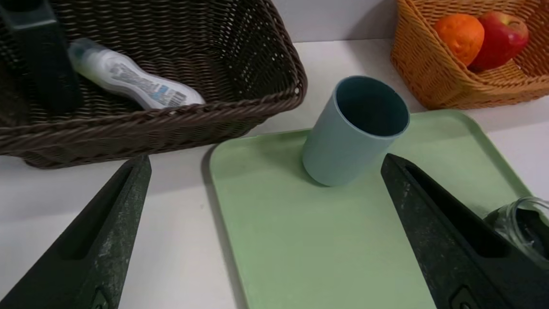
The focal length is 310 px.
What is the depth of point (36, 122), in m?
0.325
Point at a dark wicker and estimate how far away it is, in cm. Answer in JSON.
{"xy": [212, 44], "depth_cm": 41.1}
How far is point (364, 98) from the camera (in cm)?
30.6
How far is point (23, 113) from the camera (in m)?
0.322
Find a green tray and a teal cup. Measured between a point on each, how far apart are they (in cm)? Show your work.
Green tray: at (334, 285), depth ≈ 29.9 cm
Teal cup: at (364, 119), depth ≈ 32.2 cm
Difference across the image ≈ 16.8 cm
Depth difference = 32.2 - 29.9 = 2.3 cm
Straight-line distance = √(difference across the image² + depth difference²) = √(16.8² + 2.3²) = 17.0 cm
